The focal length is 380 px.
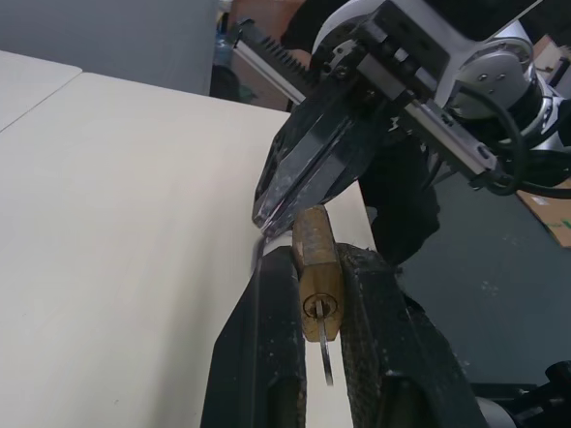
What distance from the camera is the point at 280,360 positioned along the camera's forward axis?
60 mm

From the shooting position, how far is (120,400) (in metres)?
0.206

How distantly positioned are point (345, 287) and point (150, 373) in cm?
18.0

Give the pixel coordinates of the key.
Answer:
(325, 356)

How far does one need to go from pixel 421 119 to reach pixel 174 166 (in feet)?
1.004

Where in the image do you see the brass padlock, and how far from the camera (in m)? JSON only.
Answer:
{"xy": [317, 273], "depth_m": 0.084}

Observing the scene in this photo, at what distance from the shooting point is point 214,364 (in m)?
0.062

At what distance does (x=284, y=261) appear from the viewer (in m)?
0.085

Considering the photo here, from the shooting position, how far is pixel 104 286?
0.261 meters

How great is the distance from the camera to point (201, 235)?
322 millimetres

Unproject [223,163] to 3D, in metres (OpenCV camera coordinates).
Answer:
(-0.069, -0.056, 0.420)

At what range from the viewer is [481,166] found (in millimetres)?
149

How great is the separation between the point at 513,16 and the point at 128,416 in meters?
0.250

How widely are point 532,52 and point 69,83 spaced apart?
0.520 metres

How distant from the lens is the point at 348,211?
395 millimetres

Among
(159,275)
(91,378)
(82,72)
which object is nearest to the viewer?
(91,378)

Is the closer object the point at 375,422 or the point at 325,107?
the point at 375,422

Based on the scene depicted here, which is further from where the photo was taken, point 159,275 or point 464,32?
point 159,275

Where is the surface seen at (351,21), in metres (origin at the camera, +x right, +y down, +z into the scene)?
(0.025, -0.073, 0.146)
